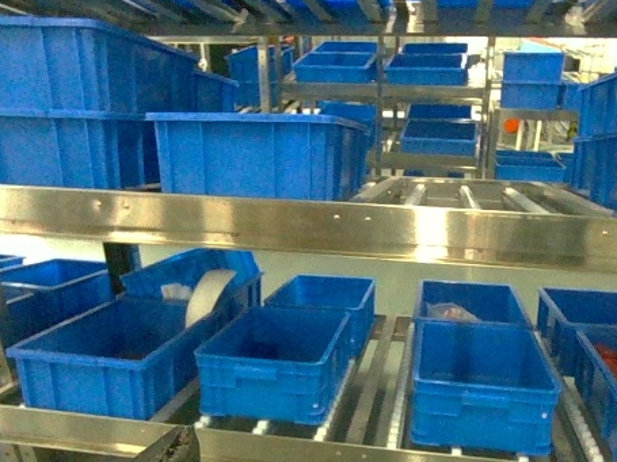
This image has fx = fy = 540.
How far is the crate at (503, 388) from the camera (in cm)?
114.3
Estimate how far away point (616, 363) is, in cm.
144.5
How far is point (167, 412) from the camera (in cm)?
136.9
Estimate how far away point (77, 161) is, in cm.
113.6
